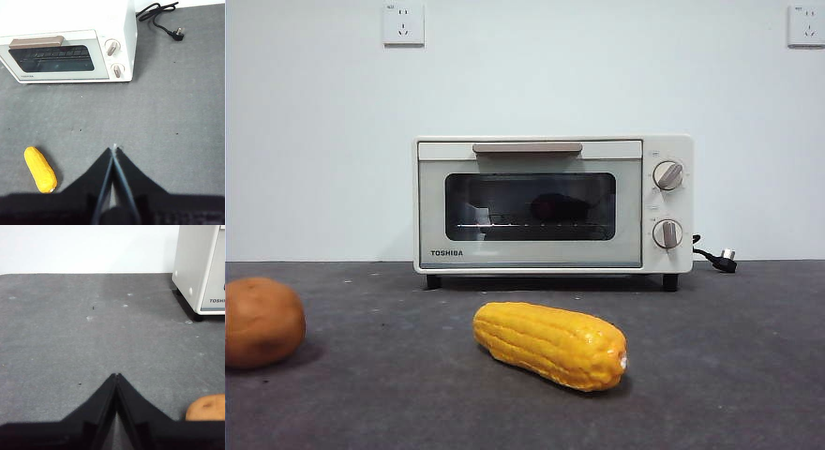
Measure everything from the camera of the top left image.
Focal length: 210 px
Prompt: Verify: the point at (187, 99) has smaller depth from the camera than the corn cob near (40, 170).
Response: No.

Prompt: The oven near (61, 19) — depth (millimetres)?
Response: Close to 506 mm.

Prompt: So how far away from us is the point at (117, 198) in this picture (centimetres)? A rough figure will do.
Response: That's 11 cm.

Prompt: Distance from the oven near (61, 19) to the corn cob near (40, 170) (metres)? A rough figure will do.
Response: The distance is about 0.36 m.

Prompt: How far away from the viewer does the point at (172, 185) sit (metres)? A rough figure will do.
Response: That's 0.45 m.

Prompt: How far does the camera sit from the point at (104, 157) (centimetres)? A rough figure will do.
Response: Close to 11 cm.

